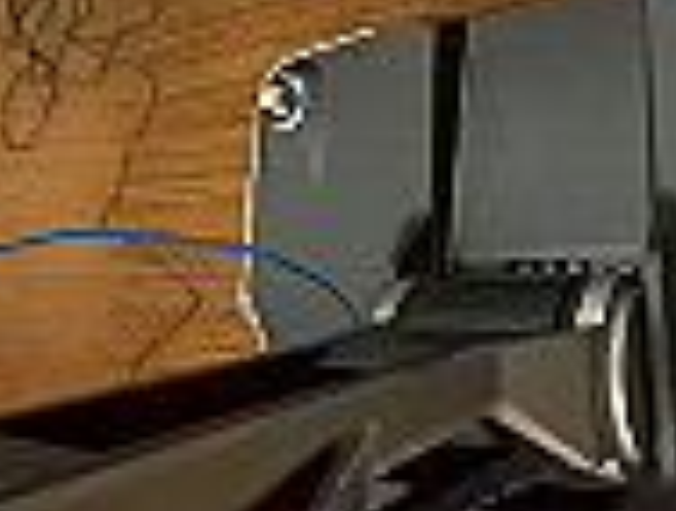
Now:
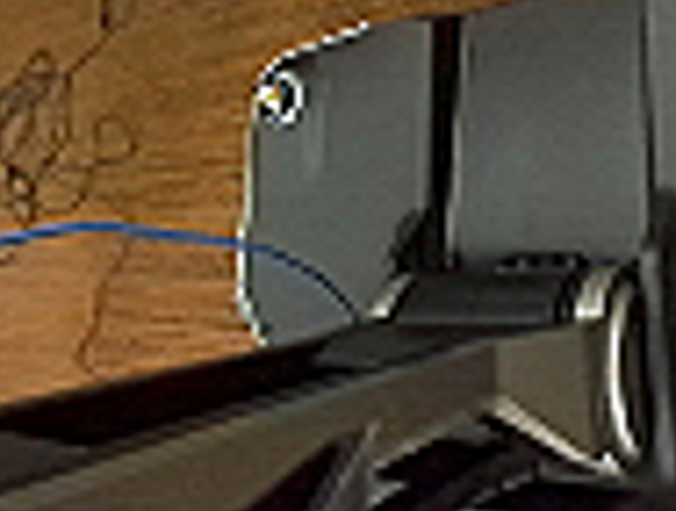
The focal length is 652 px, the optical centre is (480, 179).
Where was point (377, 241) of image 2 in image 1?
[379, 247]
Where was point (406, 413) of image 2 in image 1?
[407, 417]
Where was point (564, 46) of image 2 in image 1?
[566, 52]
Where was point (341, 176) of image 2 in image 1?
[344, 181]
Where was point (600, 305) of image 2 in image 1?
[600, 313]
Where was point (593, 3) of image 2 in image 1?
[595, 9]
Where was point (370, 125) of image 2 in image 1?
[373, 131]
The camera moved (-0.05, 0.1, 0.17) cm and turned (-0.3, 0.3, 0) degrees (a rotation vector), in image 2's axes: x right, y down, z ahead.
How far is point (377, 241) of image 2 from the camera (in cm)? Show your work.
Same point in image 1: (379, 247)
Lens distortion: small
With the camera's turn undone = (379, 247) rotated by (0.3, -0.3, 0) degrees = (376, 244)
Parallax in y = 244 - 241 = 3 px, too small to triangulate
Estimated depth: about 56.5 cm
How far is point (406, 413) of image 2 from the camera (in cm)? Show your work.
Same point in image 1: (407, 417)
Lens distortion: small
With the camera's turn undone = (407, 417) rotated by (0.3, -0.3, 0) degrees = (404, 413)
Parallax in x = 404 - 406 = -2 px, too small to triangulate
Estimated depth: about 23.7 cm
